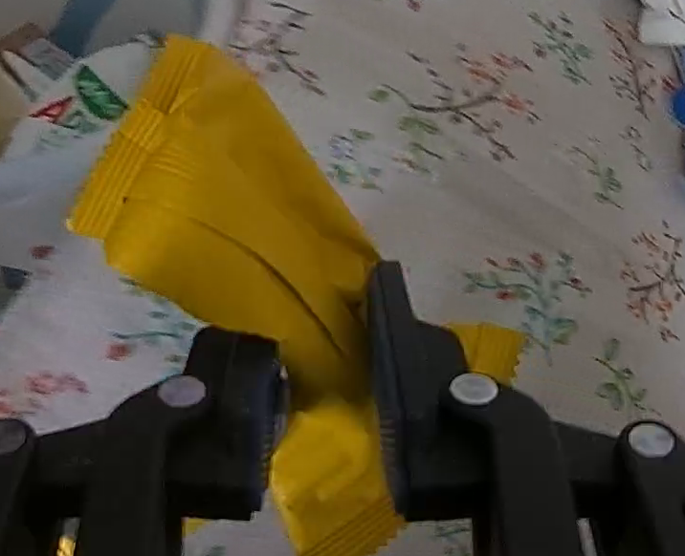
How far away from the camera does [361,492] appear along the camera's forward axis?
11.6 centimetres

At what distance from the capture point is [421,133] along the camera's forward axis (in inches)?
8.26

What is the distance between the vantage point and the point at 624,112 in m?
0.258

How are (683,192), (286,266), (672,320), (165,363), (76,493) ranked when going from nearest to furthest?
1. (76,493)
2. (286,266)
3. (165,363)
4. (672,320)
5. (683,192)

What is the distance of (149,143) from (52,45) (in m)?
0.260

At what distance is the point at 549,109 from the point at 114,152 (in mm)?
198

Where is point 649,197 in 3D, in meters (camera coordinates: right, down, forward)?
(0.143, -0.031, 0.248)

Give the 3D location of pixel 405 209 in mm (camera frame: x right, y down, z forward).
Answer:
(21, -23, 201)

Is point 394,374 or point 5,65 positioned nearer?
point 394,374

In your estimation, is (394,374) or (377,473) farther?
(377,473)

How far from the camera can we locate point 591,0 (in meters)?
0.274

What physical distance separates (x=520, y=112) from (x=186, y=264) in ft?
0.595

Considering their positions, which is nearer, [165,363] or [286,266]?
[286,266]

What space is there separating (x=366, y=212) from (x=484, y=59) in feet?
0.313

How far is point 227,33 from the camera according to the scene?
7.71 inches

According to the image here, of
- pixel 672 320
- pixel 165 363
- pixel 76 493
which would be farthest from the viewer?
pixel 672 320

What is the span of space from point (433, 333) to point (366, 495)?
0.132 feet

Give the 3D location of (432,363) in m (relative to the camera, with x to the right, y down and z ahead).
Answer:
(0.014, 0.014, 0.093)

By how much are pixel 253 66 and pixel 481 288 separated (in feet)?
0.366

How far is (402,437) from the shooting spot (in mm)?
79

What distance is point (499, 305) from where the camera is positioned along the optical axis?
205 millimetres

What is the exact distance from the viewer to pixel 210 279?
0.332ft

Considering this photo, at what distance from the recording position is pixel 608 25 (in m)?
0.275
